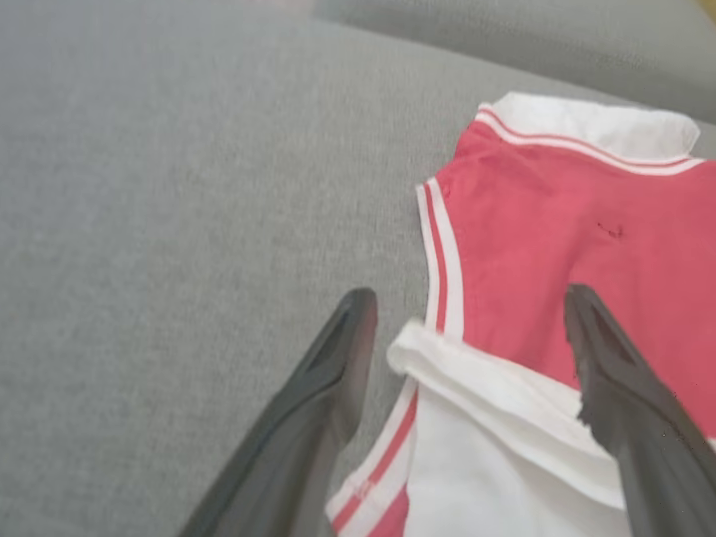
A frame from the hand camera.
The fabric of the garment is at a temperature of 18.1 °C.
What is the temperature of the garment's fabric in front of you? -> 18.1 °C
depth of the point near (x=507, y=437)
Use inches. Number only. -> 5.8
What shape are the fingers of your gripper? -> Long and tapered
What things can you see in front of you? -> I can see a red garment with white trim, some white cloth, a grey surface and the two dark fingers of my gripper.
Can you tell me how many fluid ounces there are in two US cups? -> 16 fluid ounces
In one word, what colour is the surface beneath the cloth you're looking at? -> Grey
